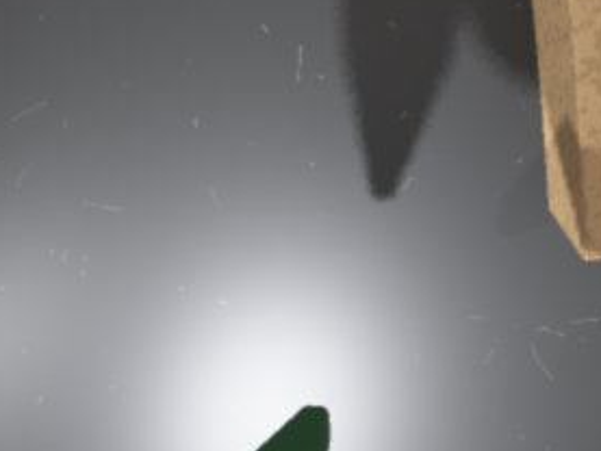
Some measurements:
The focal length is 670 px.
What is the distance between the camera and pixel (296, 243)? (Unit: cm) A rough figure will do. Leave out the unit.
=> 21
How far away does pixel (519, 148) sit from the point where this was shot? (Unit: cm) A rough figure will do. Leave out the unit.
=> 19
What is the distance between pixel (296, 243) and pixel (519, 148), measured point to point? (Unit: cm) A rough figure will do. Leave out the unit.
=> 7
Pixel (595, 9) vs pixel (458, 224): is the first one farther from the camera? (yes/no)
=> no
I want to know how far pixel (100, 178) is from the camera. (Unit: cm) A rough figure will do. Leave out the unit.
=> 21
Find the depth of pixel (389, 50). (Unit: cm) A rough figure will do. Leave out the unit.
=> 18
Looking at this photo, what's the depth of pixel (98, 63)? (Unit: cm) A rough figure will do. Leave out the unit.
=> 20
